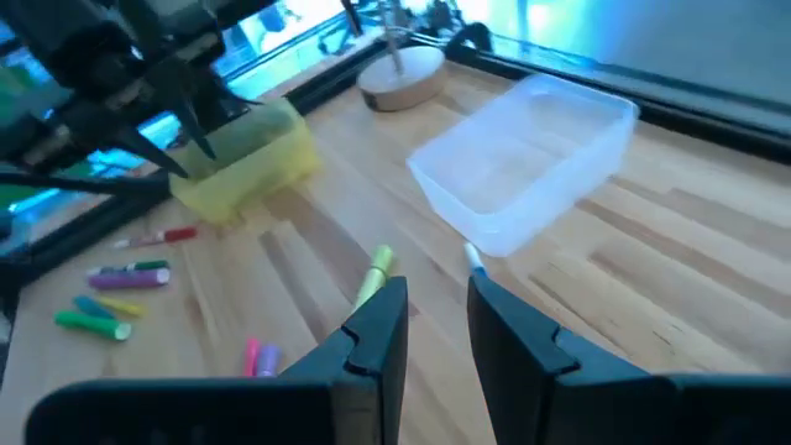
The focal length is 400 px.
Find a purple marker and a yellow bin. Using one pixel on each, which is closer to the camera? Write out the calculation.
Purple marker: at (270, 351), depth ≈ 35.1 cm
Yellow bin: at (215, 186), depth ≈ 49.9 cm
Compare the depths: 35.1 < 49.9
Answer: purple marker
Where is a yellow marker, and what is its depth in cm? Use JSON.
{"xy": [132, 309], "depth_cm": 45.6}
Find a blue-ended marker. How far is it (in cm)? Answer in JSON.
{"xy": [473, 258], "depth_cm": 36.2}
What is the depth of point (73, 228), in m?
0.61
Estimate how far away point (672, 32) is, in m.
2.07
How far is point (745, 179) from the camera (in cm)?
34.4
